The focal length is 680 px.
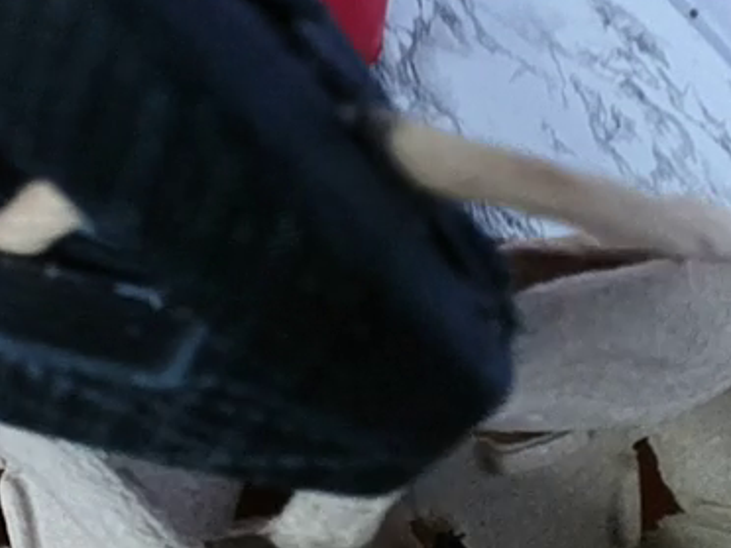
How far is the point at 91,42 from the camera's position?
25 millimetres

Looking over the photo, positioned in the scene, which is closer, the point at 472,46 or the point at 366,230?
the point at 366,230

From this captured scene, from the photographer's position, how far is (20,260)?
0.132ft

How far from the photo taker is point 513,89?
502 mm

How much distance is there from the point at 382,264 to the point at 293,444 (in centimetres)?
1.3

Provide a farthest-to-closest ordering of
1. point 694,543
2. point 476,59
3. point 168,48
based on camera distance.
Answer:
point 476,59 > point 694,543 > point 168,48

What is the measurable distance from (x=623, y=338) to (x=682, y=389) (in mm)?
12

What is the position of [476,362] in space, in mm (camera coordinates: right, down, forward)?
(6, 5, 36)

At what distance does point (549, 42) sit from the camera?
0.52m

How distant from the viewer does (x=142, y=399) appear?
0.122ft

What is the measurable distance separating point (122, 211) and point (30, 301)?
0.01 m

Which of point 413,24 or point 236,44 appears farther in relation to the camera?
point 413,24

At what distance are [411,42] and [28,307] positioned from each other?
50.6cm

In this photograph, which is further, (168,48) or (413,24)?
(413,24)

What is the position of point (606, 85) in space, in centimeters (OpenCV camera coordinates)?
(19.8, -15.0, 51.5)

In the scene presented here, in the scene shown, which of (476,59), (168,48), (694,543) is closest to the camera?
(168,48)

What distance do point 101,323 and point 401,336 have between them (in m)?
0.02

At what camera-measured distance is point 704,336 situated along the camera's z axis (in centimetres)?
7.1

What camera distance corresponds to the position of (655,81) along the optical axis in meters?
0.52

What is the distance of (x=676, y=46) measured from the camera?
54.0 centimetres

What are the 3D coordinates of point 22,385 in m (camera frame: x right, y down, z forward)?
(-0.021, 0.007, 0.037)

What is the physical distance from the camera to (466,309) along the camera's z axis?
36 mm
